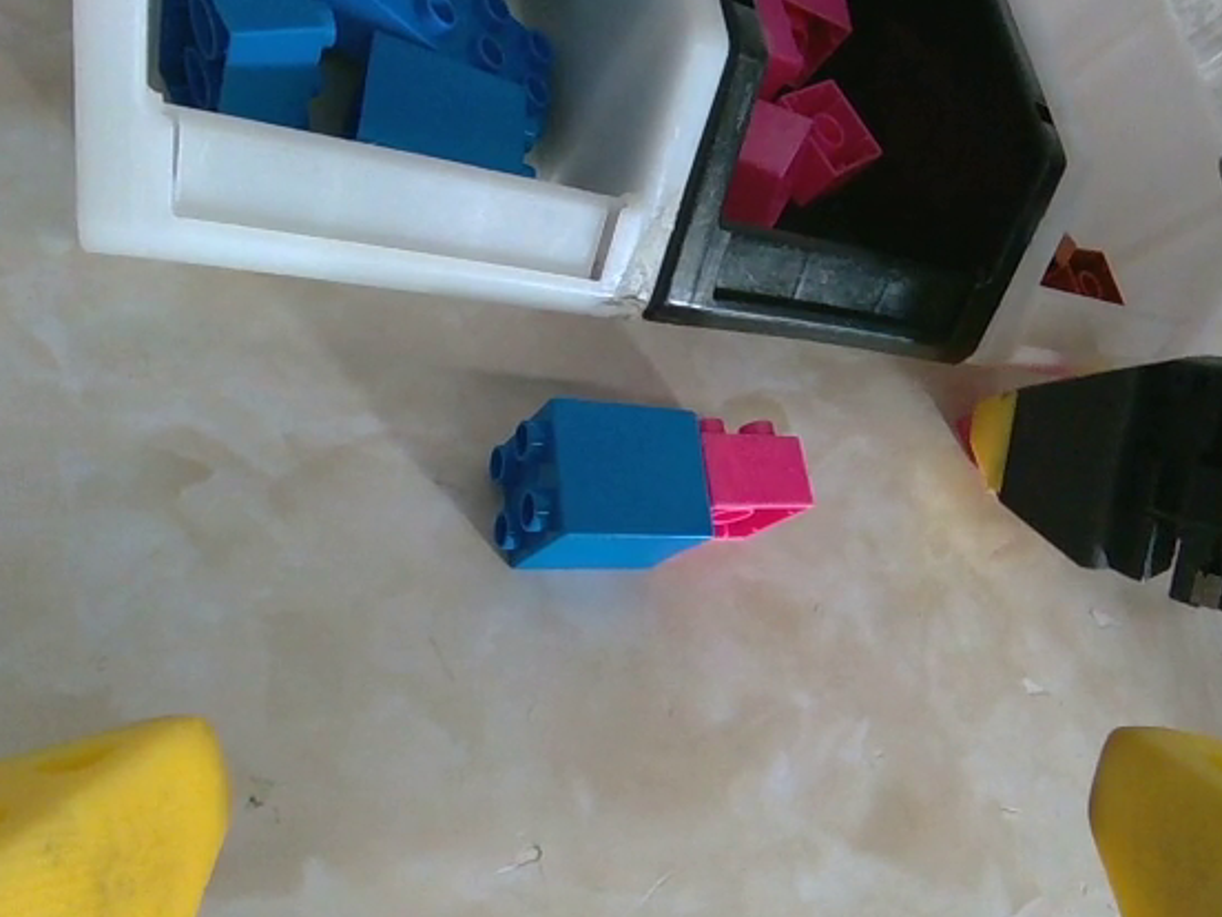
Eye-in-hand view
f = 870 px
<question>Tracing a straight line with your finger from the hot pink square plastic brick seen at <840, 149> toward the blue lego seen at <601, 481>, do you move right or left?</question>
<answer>left</answer>
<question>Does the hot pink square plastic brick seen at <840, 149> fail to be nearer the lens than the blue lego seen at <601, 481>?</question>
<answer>yes</answer>
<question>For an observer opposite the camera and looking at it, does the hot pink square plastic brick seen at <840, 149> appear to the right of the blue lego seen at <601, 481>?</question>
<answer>no</answer>
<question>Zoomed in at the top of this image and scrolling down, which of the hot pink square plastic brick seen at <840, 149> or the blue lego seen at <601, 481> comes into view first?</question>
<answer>the hot pink square plastic brick</answer>
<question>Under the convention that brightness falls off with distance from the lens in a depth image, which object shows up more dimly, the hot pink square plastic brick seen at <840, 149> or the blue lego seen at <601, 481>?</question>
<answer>the hot pink square plastic brick</answer>
